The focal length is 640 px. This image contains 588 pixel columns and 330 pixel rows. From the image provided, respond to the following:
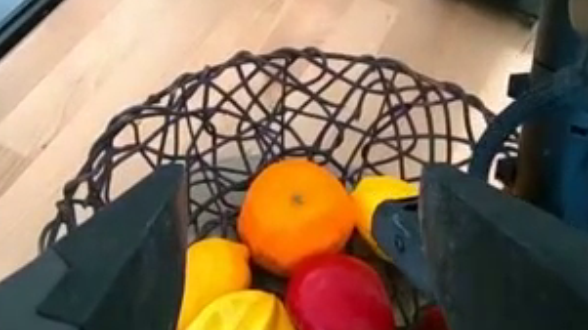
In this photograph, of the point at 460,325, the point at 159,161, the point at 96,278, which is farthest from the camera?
the point at 159,161

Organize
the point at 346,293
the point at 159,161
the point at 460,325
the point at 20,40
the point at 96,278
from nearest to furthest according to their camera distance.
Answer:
the point at 96,278
the point at 460,325
the point at 346,293
the point at 159,161
the point at 20,40

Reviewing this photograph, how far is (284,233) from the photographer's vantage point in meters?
0.401

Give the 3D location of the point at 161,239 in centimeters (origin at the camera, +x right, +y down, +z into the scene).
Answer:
(-1.8, 1.0, 8.4)

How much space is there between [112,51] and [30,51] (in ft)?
0.240

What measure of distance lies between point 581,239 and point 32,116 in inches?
19.71

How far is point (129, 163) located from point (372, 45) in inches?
9.65

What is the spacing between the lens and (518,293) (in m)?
0.081

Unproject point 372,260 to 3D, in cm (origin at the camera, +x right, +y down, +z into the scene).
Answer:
(5.0, 6.1, 43.1)

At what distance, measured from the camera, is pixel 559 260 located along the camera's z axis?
2.85 inches

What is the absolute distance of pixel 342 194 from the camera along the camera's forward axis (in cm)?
42.8

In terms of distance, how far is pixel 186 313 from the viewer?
0.376m

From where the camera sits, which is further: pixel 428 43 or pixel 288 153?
pixel 428 43

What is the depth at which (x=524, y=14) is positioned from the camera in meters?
0.605

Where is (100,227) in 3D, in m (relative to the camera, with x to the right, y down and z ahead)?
(-0.025, 0.008, 0.081)

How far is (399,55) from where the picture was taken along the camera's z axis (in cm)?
57.7

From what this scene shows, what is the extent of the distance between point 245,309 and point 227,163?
0.149 m

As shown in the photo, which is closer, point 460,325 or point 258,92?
point 460,325

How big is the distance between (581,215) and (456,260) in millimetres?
139

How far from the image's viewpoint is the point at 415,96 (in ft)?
1.775

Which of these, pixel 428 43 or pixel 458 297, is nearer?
pixel 458 297

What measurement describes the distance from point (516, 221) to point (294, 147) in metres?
0.420

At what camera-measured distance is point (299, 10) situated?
1.961 ft
